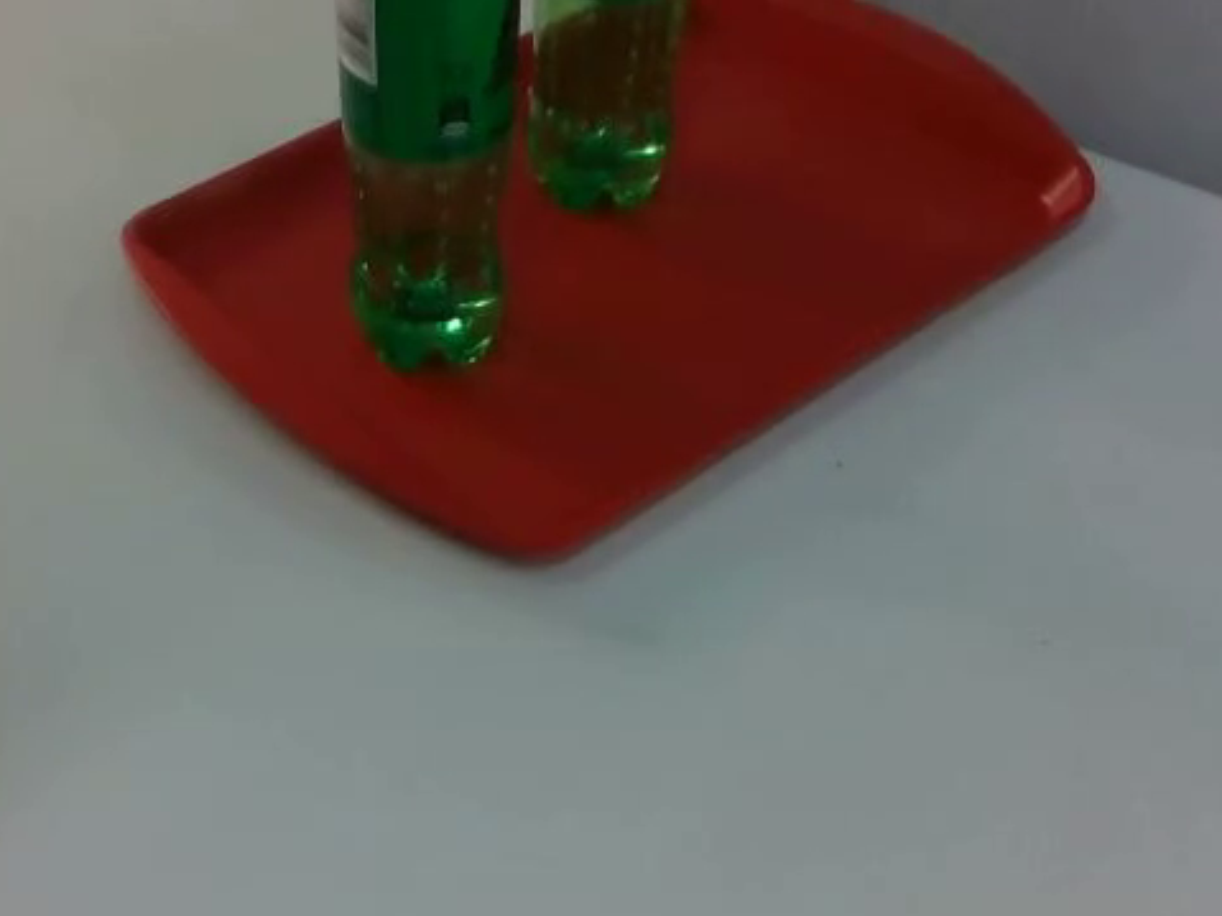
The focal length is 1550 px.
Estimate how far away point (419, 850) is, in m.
0.461
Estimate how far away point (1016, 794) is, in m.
0.474
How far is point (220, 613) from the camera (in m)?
0.527
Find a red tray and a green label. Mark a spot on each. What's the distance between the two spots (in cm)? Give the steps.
Red tray: pixel (861, 174), depth ≈ 69.0 cm
Green label: pixel (429, 59), depth ≈ 50.4 cm
Difference in the image plane ≈ 19.3 cm
Depth difference = 69.0 - 50.4 = 18.6 cm
Distance = √(difference in the image plane² + depth difference²) = √(19.3² + 18.6²) = 26.8 cm
